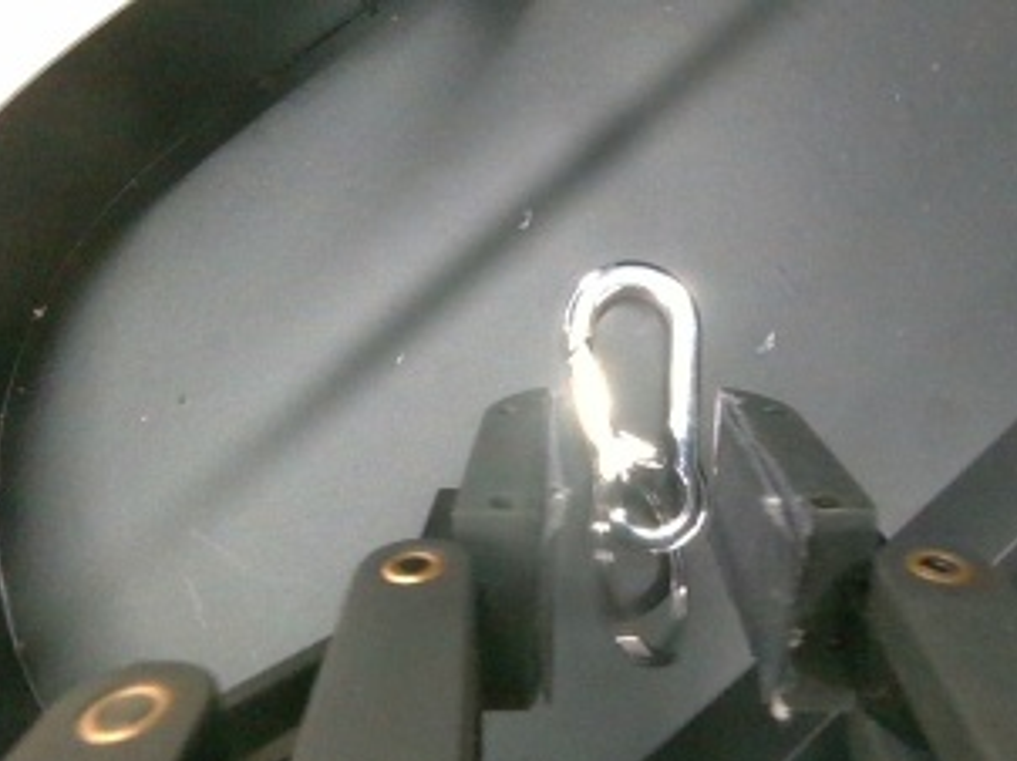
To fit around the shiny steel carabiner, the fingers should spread two centimetres.
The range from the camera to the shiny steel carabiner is eleven centimetres.
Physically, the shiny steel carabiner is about five centimetres in length.
